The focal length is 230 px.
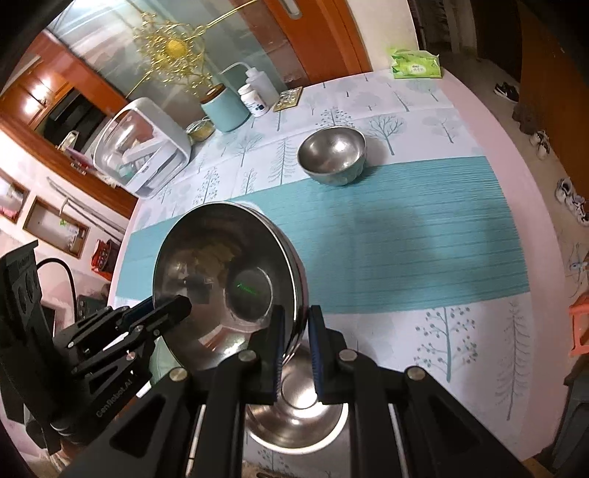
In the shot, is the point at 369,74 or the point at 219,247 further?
the point at 369,74

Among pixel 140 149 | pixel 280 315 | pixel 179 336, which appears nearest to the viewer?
pixel 280 315

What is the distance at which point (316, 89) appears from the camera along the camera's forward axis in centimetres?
49.7

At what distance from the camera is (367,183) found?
0.326 m

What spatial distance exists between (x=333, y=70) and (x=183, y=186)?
0.551m

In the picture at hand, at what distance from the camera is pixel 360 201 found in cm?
31.9

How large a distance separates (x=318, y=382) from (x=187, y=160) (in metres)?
0.718

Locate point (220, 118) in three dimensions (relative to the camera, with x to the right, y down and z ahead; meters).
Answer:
(-0.215, -0.386, 0.535)

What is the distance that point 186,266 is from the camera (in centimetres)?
16.4

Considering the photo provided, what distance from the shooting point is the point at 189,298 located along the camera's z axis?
16.6 centimetres

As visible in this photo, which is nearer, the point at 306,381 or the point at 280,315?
the point at 280,315

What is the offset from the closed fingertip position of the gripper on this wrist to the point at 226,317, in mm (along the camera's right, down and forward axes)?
(-57, 16, 41)

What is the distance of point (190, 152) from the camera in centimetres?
60.7

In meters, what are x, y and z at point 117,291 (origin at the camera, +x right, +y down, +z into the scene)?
(-0.587, 0.124, 0.563)

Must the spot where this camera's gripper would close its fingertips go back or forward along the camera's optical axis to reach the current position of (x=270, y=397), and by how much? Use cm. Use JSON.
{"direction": "back", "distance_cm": 6.4}

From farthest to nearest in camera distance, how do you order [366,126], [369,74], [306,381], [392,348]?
1. [369,74]
2. [366,126]
3. [306,381]
4. [392,348]

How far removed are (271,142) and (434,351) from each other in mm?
500

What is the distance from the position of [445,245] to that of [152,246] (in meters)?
0.655

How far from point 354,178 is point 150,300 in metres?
0.300

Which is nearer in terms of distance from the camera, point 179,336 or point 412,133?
point 179,336

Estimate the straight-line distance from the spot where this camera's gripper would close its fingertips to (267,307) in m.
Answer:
0.042

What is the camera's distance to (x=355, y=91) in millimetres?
432

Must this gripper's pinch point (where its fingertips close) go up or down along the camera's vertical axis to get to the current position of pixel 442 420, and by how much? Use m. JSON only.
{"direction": "down", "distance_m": 0.018}

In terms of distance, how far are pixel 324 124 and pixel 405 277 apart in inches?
13.90

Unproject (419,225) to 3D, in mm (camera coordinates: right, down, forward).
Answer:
(167, -37, 268)

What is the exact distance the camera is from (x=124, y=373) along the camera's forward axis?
8.1 cm

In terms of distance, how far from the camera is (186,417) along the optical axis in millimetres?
53
